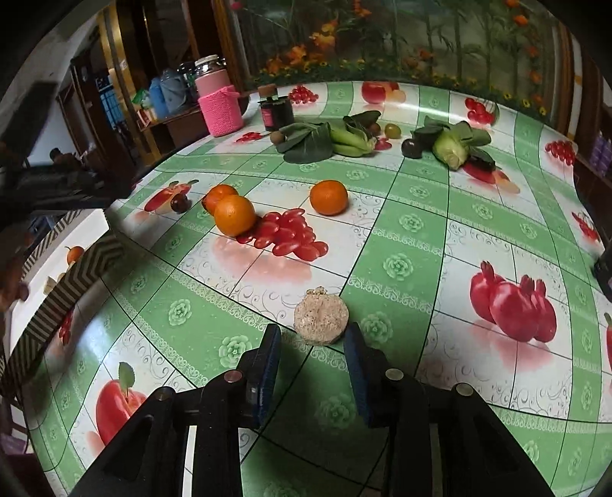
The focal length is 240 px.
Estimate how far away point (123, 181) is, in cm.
14.1
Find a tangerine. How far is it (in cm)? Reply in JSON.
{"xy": [328, 195], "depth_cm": 17.8}
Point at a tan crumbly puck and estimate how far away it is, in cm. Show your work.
Pixel: (321, 314)
Edges: (304, 341), (335, 295)
Size in the image = sqrt((335 - 304)**2 + (341 - 295)**2) = 55 px
True size ~ 2.9 cm
Distance = focal length * true size / size in the image = 240 * 2.9 / 55 = 12.7 cm
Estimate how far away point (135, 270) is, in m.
0.190
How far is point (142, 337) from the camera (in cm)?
14.1
